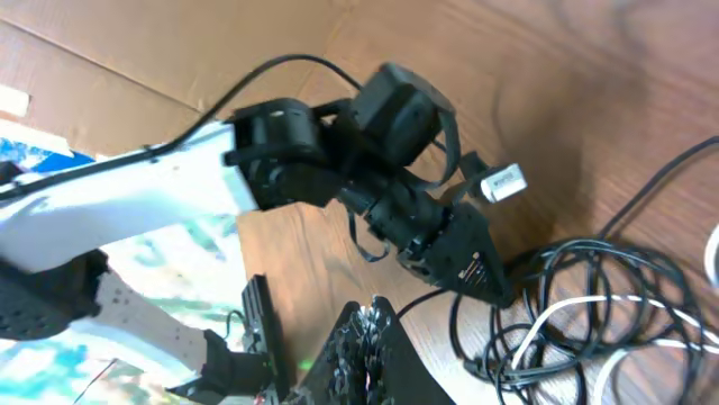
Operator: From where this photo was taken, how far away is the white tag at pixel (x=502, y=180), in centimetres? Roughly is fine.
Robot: ~32cm.
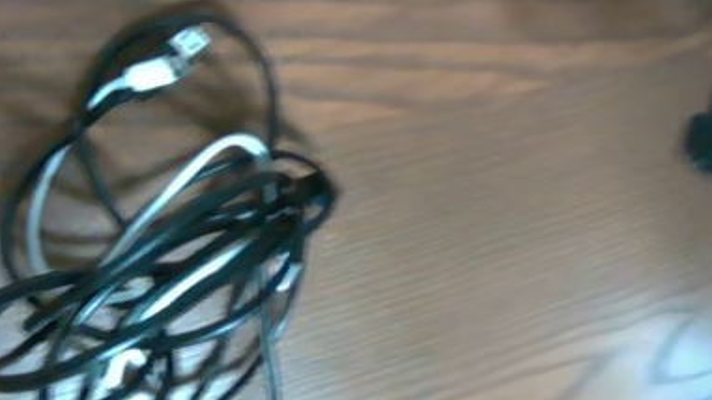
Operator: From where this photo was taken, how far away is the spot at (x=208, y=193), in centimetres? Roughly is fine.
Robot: ~25cm.
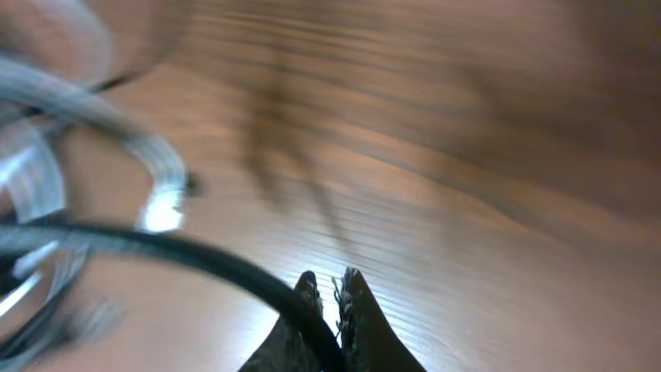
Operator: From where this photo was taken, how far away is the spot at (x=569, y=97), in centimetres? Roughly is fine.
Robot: ~16cm.
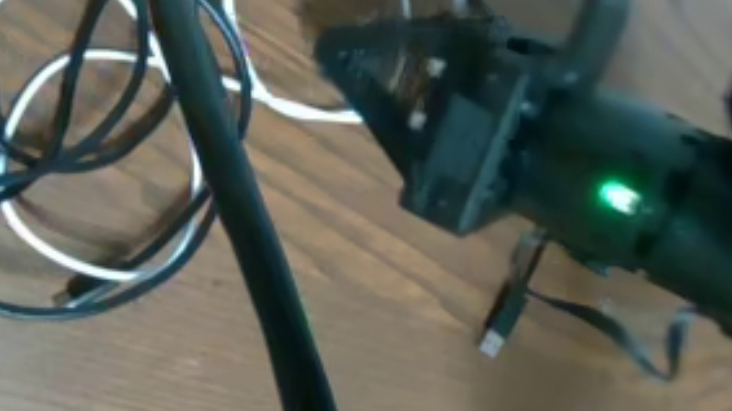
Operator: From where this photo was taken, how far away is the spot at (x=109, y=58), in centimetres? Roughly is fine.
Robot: ~33cm.
